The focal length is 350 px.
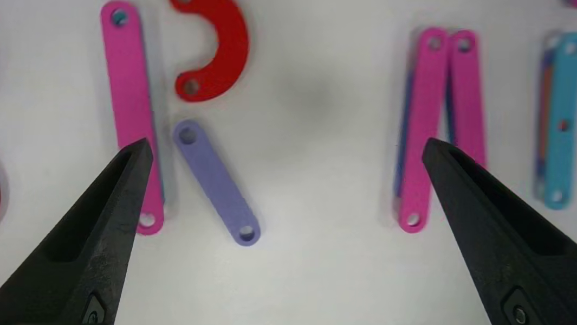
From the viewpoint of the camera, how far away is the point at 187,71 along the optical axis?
0.667ft

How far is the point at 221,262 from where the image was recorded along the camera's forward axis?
226mm

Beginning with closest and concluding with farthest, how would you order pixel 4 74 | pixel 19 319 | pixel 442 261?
pixel 19 319
pixel 4 74
pixel 442 261

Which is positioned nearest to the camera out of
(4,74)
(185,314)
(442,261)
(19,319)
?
(19,319)

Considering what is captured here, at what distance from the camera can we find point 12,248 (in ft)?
0.649

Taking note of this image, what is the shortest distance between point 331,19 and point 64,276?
0.198 m

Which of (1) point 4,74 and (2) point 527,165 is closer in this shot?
(1) point 4,74

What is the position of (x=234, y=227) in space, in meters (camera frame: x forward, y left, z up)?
(0.220, 0.034, -0.041)

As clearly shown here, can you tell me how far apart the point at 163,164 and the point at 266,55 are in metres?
0.091

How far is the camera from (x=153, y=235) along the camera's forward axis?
0.214 meters

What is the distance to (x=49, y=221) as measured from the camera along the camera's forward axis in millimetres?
200

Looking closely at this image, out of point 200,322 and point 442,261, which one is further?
point 442,261

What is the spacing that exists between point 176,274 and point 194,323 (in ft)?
0.123

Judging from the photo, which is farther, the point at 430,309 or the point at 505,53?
the point at 430,309

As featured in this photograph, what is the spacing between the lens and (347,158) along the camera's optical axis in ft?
0.761

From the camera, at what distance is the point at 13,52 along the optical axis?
183 millimetres

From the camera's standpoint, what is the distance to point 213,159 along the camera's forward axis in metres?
0.210

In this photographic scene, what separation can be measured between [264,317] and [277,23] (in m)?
0.192

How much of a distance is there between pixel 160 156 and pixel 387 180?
14.9 cm

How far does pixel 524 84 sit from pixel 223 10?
0.681 feet

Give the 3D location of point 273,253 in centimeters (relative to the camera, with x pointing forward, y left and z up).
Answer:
(23.2, 1.0, -6.1)

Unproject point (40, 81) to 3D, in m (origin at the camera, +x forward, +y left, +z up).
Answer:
(0.188, 0.141, 0.046)

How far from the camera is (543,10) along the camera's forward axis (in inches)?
9.58
